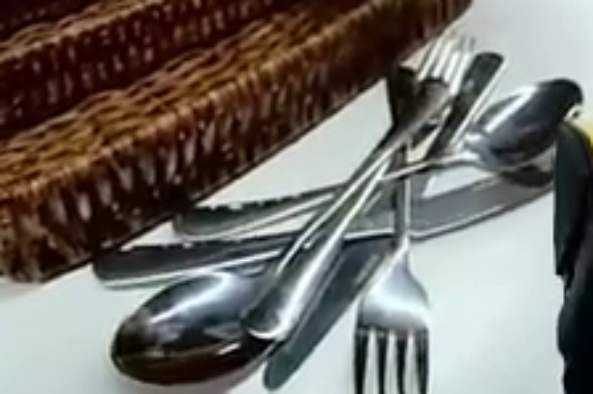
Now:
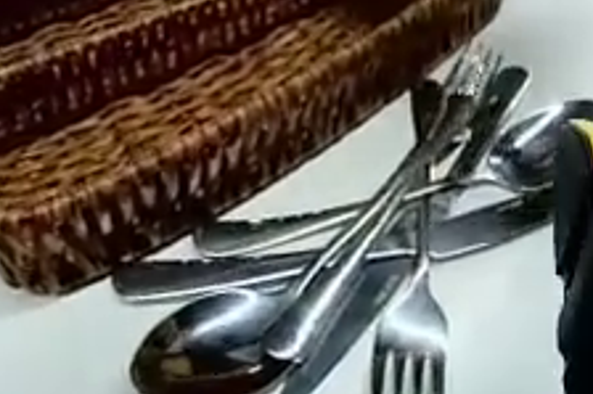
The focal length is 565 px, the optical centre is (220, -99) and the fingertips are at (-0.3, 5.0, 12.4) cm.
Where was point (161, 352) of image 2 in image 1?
[141, 332]
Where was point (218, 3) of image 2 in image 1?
out of view
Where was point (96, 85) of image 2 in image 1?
[76, 79]
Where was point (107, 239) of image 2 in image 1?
[86, 224]
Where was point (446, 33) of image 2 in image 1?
[418, 21]
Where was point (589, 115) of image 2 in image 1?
[566, 97]
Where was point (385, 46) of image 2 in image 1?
[356, 32]
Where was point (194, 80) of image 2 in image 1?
[172, 73]
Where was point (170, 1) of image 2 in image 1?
out of view
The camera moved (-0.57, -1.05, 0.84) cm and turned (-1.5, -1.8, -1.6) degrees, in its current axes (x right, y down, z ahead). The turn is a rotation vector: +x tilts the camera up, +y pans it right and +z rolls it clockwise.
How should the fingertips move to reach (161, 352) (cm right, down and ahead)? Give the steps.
In image 1: (141, 332)
Lens distortion: too large to triangulate
Depth by eye ≈ 13.1 cm
Right of the camera ≈ -1.8 cm
Down from the camera ≈ 13.9 cm
Offset = (right, down, depth) - fingertips = (-1.8, 13.9, 13.1) - (-0.3, 5.0, 12.4) = (-1.5, 8.9, 0.7) cm
Between the fingers? no
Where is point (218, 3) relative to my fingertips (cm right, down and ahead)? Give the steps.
In image 1: out of view, so can't triangulate
Depth by eye ≈ 29.7 cm
Right of the camera = (x - centre x) × depth / focal length = (218 - 220) × 29.7 / 565 = -0.1 cm
Down from the camera = (y - centre y) × depth / focal length = (3 - (-99)) × 29.7 / 565 = 5.4 cm
Offset = (right, down, depth) - fingertips = (-0.1, 5.4, 29.7) - (-0.3, 5.0, 12.4) = (0.2, 0.4, 17.3) cm
Between the fingers? no
